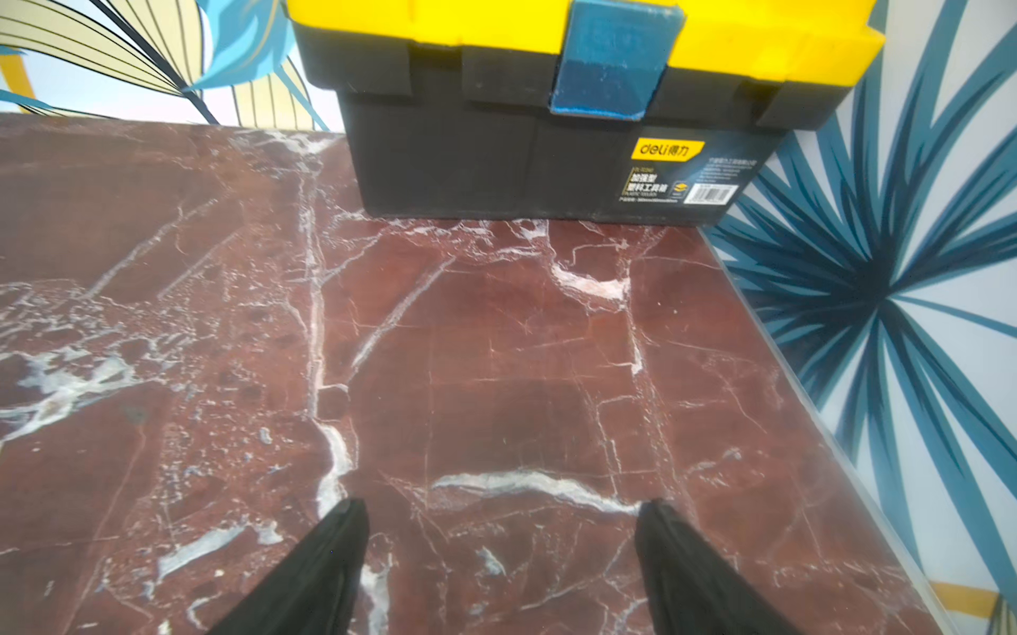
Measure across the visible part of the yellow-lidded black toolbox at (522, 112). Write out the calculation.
Real size ≈ 33.3 cm
Edge pixels: (341, 112), (831, 112)
Apparent size = 831 − 341 = 490 px
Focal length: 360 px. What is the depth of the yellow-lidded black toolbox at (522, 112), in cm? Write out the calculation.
Distance from the camera = focal length × real size ÷ apparent size = 360 × 33.3 ÷ 490 = 24.5 cm
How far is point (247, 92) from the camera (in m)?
0.36
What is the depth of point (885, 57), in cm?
24.7
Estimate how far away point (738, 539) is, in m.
0.20
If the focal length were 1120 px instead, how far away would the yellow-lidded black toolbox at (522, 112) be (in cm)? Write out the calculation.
Distance from the camera = focal length × real size ÷ apparent size = 1120 × 33.3 ÷ 490 = 76.1 cm
